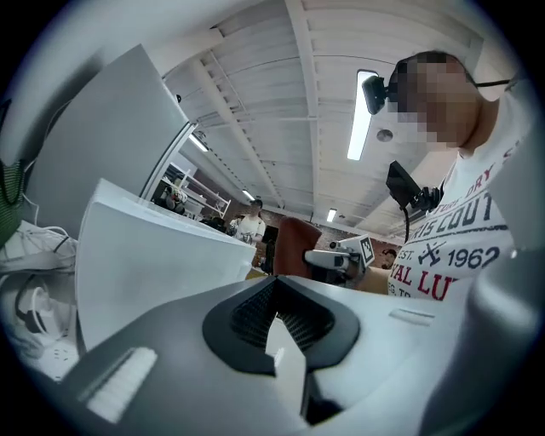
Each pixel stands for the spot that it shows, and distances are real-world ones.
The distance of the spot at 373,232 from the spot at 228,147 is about 5.9m.
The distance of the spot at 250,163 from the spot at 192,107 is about 1.9m.
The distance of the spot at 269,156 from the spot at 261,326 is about 3.2m.
